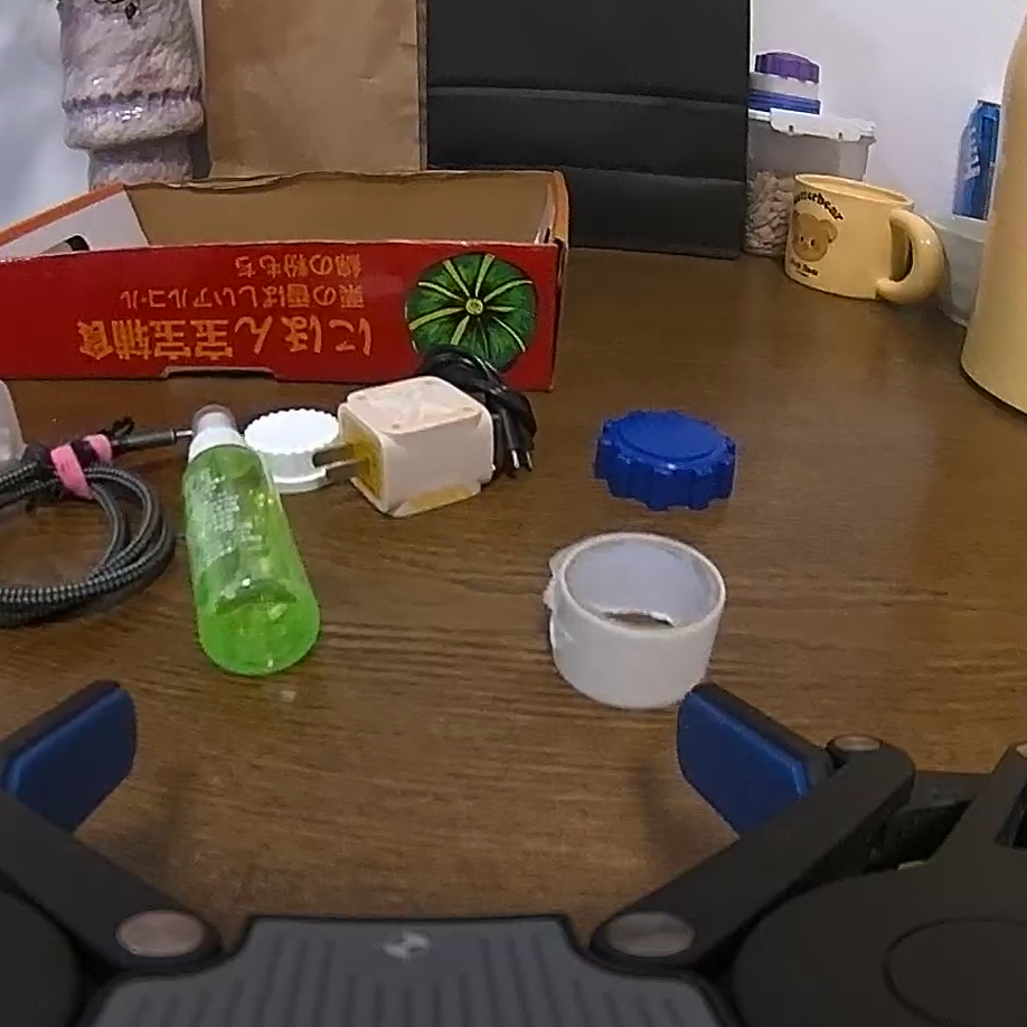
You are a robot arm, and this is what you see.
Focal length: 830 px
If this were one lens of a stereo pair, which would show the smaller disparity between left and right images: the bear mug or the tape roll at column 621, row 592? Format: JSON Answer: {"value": "the bear mug"}
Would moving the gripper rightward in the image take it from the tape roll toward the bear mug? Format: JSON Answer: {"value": "yes"}
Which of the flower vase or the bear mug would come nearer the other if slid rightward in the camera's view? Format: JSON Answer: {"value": "the flower vase"}
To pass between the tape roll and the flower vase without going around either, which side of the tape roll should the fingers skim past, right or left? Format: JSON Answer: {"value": "left"}
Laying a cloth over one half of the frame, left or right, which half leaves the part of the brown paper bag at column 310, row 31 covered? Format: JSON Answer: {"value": "left"}
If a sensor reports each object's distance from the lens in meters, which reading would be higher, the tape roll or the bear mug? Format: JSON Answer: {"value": "the bear mug"}
